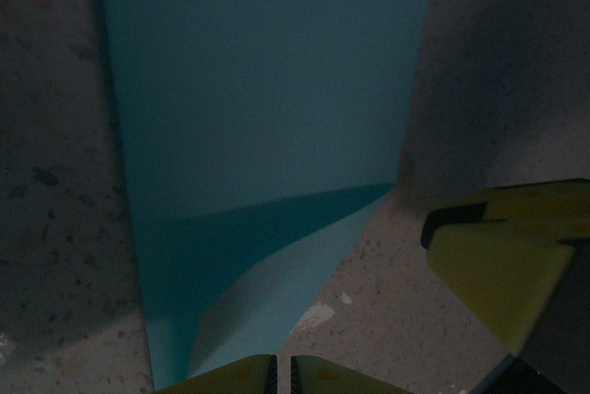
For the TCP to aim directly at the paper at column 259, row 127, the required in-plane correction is 0.8 cm to the left and 5.1 cm up.
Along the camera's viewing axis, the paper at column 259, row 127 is 10.5 cm out.
